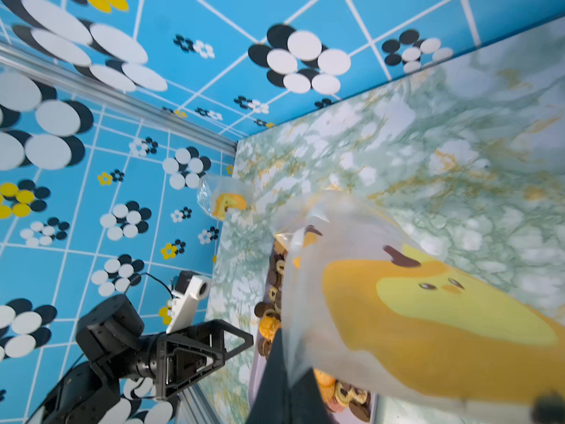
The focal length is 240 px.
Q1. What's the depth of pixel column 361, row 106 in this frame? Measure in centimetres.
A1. 42.2

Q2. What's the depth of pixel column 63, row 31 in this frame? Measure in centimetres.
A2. 44.5

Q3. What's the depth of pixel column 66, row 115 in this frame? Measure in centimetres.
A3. 59.4

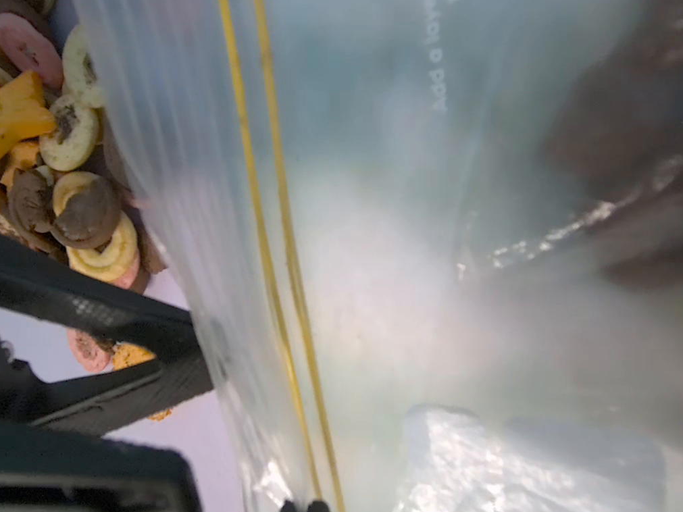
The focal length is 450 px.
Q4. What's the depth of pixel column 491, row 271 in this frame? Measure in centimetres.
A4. 12.5

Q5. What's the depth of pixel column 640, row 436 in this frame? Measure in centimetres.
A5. 12.3

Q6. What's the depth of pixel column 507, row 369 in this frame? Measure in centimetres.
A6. 13.2

